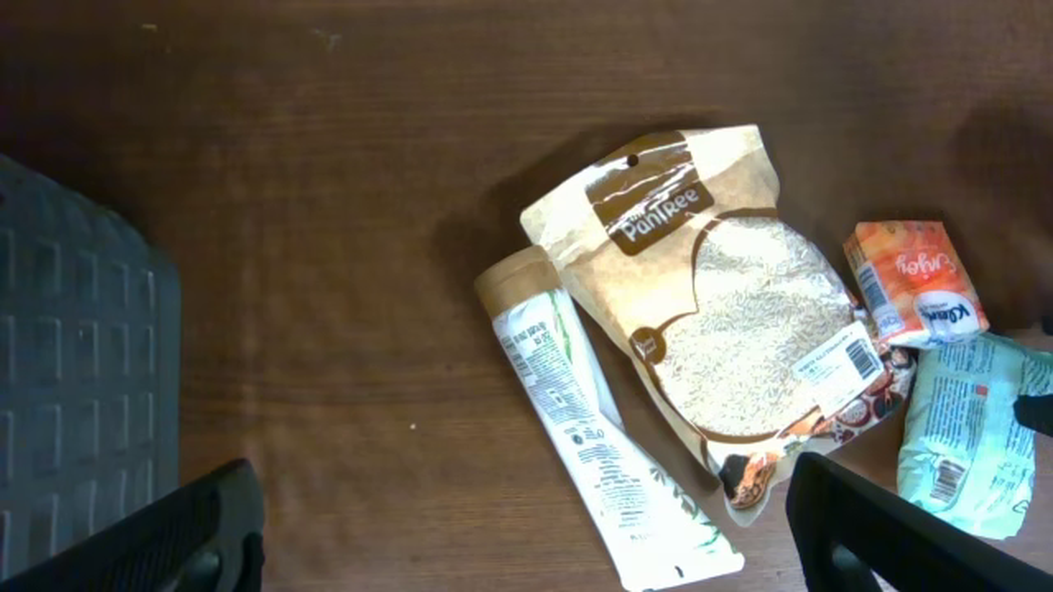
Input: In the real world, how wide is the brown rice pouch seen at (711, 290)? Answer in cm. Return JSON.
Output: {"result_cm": 13.2}
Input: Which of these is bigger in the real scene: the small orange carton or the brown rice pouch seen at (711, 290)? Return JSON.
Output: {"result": "brown rice pouch"}
